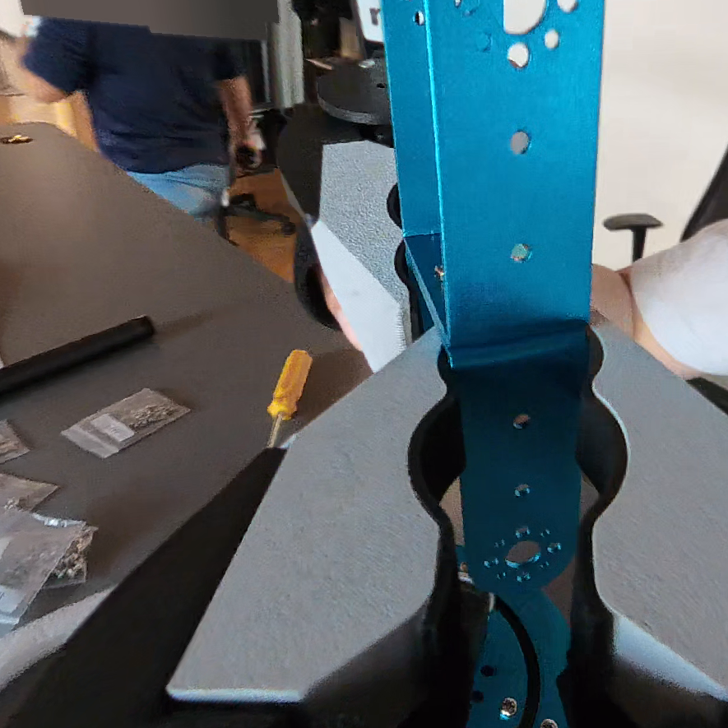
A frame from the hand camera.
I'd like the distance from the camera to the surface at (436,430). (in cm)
10.1 cm
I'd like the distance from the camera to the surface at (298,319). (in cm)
59.0 cm
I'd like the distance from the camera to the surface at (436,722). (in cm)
21.2 cm
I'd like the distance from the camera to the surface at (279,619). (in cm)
7.5 cm
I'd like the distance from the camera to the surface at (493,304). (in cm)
10.9 cm
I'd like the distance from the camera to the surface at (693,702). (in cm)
5.8 cm
